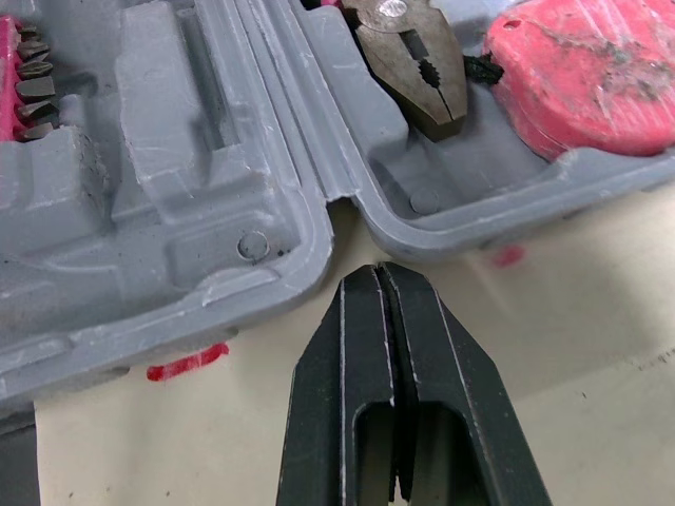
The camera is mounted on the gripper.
Next: the spot at (328, 185) or the spot at (85, 16), which is closer to the camera? Tell me briefly.
Answer: It's the spot at (328, 185).
Next: the spot at (262, 467) or the spot at (98, 55), which is closer to the camera? Tell me briefly.
Answer: It's the spot at (262, 467).
Now find how far the spot at (98, 55) is from the spot at (640, 294). Report lengths in centimetres. Tell me briefly.
Answer: Straight line: 17.3 centimeters.
How far does the spot at (262, 467) sit from the spot at (609, 389) in centimetres? Tell me briefly.
Answer: Looks like 8.3 centimeters.
